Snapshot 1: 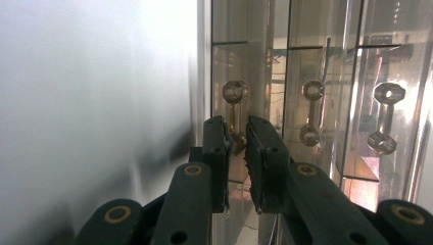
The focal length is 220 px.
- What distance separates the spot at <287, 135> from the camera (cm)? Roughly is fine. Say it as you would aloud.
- twelve centimetres
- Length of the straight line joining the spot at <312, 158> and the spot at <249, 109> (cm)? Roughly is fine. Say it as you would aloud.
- four centimetres
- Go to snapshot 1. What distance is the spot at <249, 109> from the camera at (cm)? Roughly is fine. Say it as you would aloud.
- twelve centimetres
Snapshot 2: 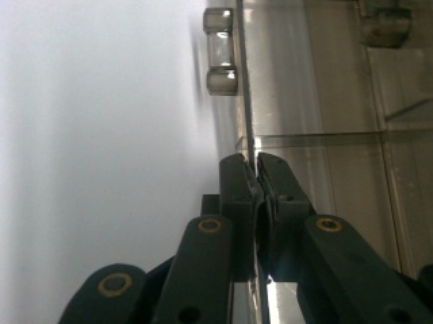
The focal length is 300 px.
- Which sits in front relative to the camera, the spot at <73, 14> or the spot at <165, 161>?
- the spot at <165, 161>
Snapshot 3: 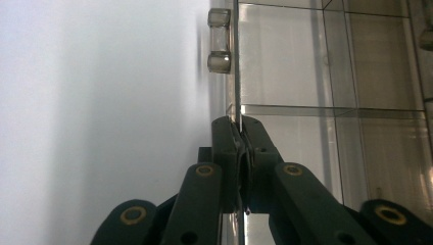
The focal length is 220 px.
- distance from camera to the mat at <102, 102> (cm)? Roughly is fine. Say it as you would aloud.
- thirteen centimetres
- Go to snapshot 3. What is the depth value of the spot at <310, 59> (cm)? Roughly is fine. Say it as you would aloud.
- fourteen centimetres
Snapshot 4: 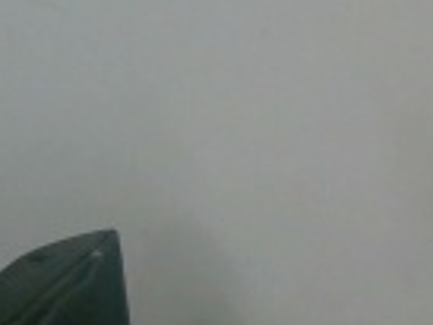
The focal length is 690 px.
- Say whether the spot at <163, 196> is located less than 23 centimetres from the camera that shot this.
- yes
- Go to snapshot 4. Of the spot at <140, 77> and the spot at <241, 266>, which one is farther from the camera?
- the spot at <140, 77>
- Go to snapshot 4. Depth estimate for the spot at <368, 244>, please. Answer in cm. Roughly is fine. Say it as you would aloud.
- eleven centimetres
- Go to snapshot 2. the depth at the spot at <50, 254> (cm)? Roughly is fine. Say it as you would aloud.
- twelve centimetres
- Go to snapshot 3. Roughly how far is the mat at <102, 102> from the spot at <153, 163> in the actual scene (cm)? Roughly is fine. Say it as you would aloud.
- five centimetres
